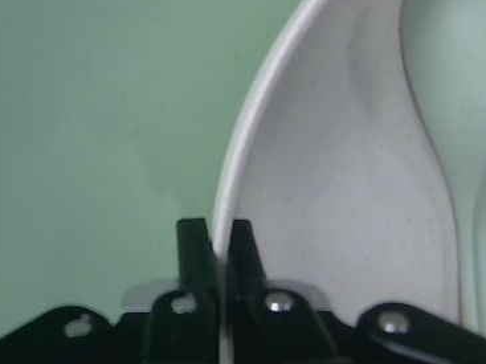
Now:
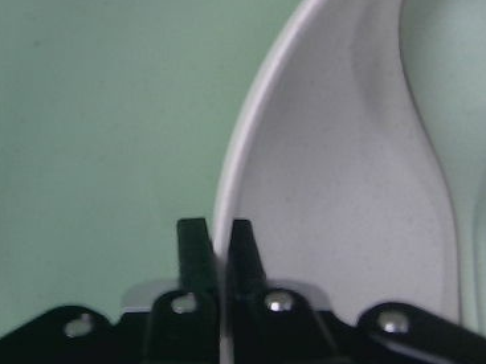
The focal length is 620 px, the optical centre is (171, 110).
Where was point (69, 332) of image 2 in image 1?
on the gripper
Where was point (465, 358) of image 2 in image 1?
on the gripper
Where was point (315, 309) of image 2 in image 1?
on the gripper
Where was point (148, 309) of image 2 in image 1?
on the gripper
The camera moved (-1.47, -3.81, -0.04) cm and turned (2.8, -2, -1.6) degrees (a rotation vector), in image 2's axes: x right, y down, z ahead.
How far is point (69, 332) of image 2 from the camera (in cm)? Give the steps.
Match in image 1: it moves with the camera, so can't triangulate
Depth by eye: about 10.9 cm
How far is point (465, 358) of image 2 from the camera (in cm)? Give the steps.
Match in image 1: it moves with the camera, so can't triangulate
Depth by eye: about 9.6 cm
